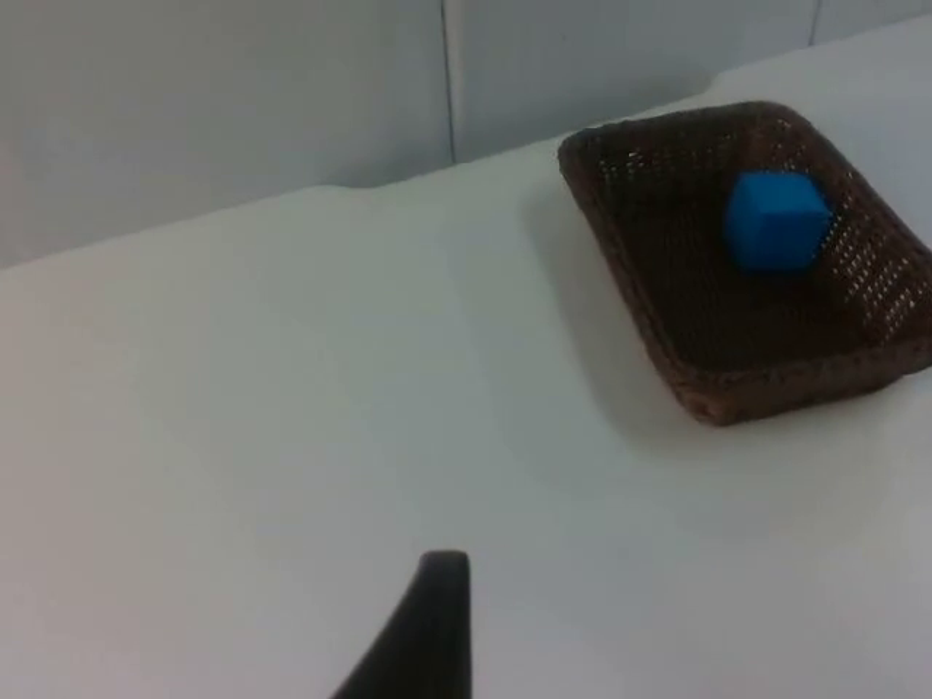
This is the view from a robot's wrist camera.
[request] need width of the blue cube
[reply] To fit around the blue cube, the fingers should spread 7.3 cm.
[request] Estimate the real-world distance between the basket at [629, 281] and the blue cube at [779, 219].
[reply] As the crow flies, the basket to the blue cube is 12.8 cm.
[request] For this image, determine the depth of the basket.
[reply] From where the picture was taken, the basket is about 55.8 cm away.
